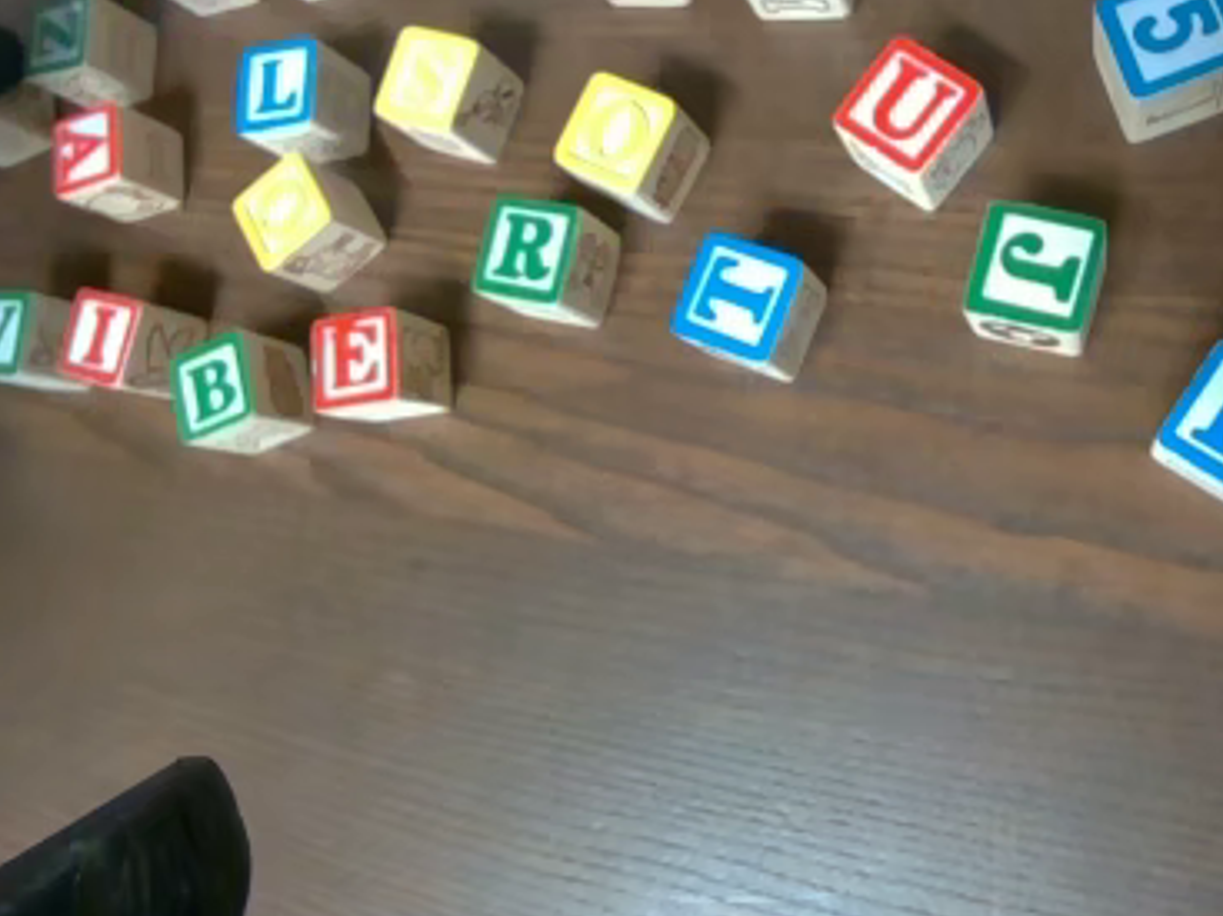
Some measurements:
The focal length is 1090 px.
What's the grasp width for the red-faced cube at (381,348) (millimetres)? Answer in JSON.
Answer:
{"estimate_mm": 41}
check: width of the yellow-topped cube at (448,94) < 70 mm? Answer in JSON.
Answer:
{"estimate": true}
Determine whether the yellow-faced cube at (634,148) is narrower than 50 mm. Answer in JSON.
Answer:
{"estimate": true}
